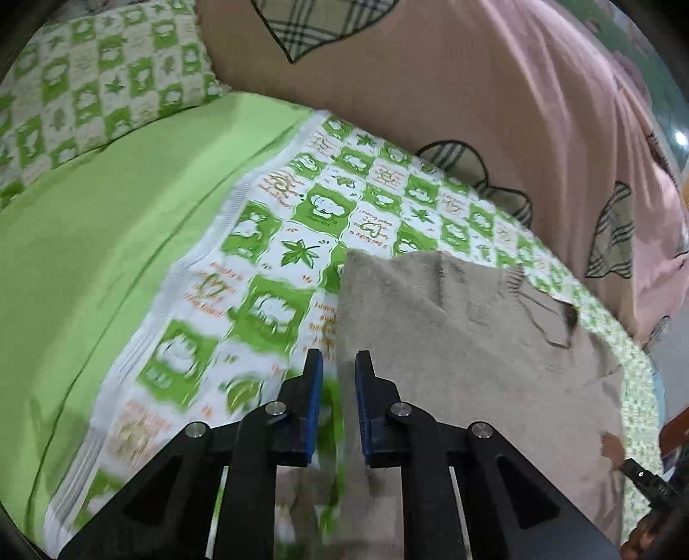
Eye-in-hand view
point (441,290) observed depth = 18.9 centimetres
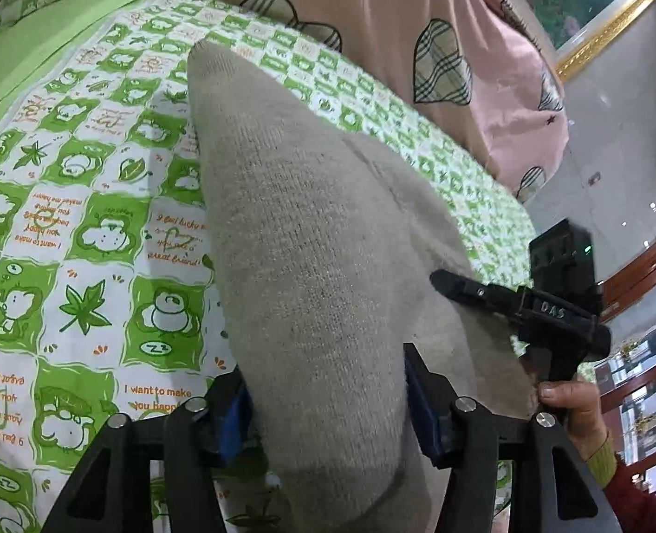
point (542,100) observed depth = 58.9 centimetres
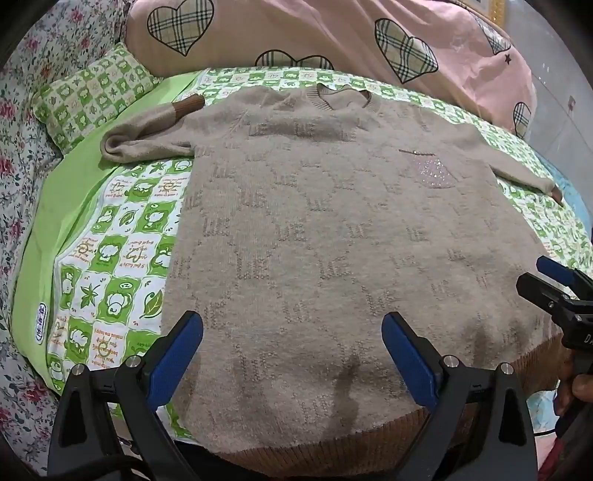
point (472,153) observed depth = 29.0 centimetres
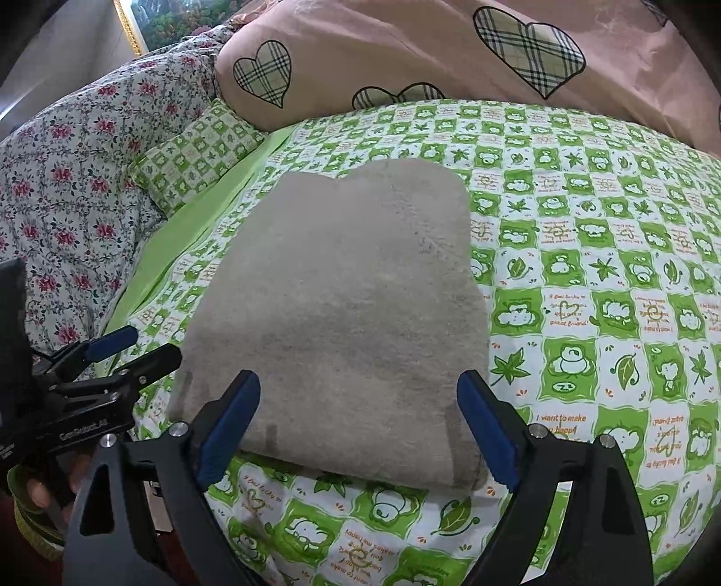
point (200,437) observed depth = 6.6 centimetres
